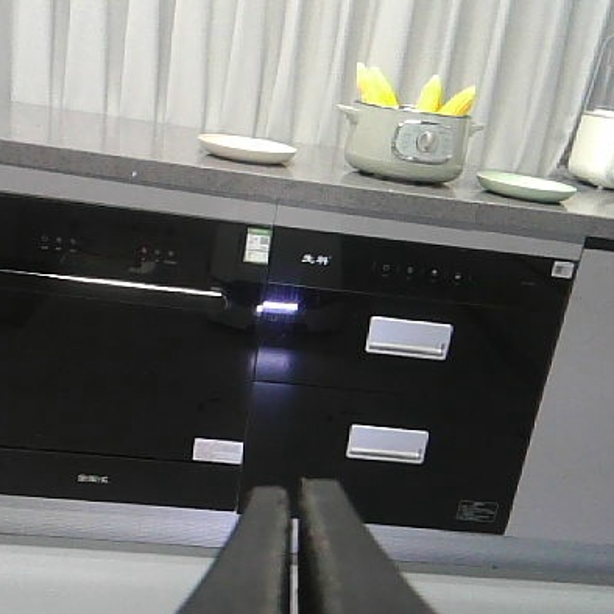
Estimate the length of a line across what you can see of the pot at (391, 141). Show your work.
Physical size ~ 24.8 cm
Endpoints: (348, 136), (464, 152)
Size in pixels = sqrt((464 - 348)**2 + (152 - 136)**2) = 117 px
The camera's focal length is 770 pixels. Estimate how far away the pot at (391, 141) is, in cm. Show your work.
Distance from the camera = focal length * physical size / size in pixels = 770 * 24.8 / 117 = 163.2 cm
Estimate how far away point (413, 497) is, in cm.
167.9
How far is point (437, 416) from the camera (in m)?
1.612
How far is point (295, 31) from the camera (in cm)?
195.6
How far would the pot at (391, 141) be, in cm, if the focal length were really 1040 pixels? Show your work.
Distance from the camera = focal length * physical size / size in pixels = 1040 * 24.8 / 117 = 220.4 cm
